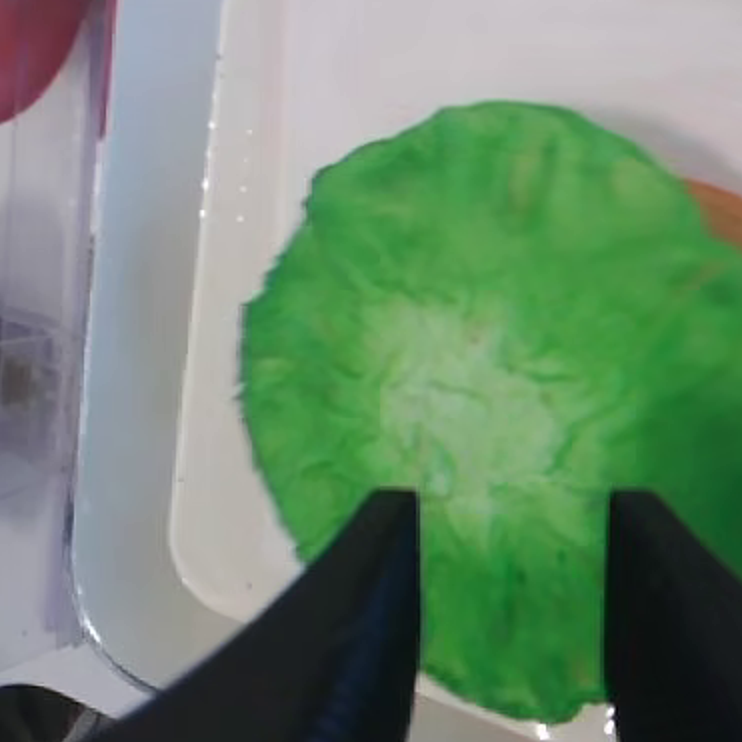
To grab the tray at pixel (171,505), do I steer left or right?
left
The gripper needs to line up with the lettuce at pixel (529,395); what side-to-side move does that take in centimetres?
right 0.4
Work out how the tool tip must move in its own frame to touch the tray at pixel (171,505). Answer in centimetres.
left 8.9, down 6.4, forward 12.2
